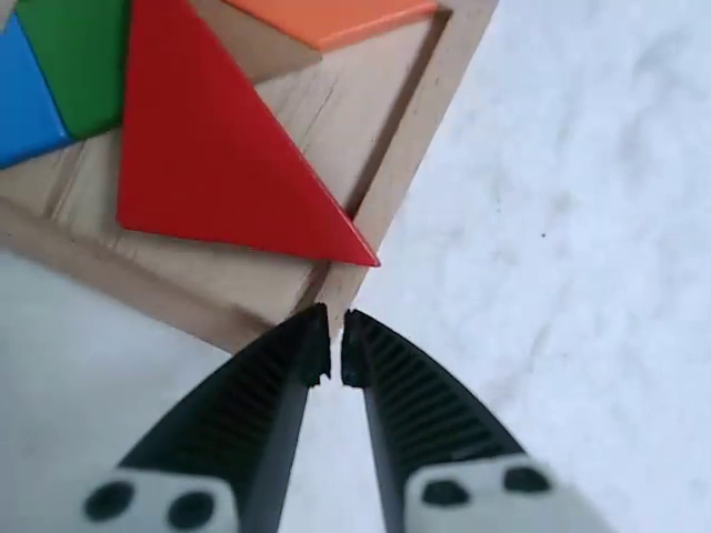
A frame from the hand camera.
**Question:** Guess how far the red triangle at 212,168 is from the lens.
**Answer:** 13.3 cm

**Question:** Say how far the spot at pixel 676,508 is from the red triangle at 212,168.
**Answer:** 17.2 cm

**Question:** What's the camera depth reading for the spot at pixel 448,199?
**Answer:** 14.6 cm

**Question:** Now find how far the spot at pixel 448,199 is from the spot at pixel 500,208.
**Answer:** 1.6 cm

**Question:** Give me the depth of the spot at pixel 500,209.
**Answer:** 14.7 cm

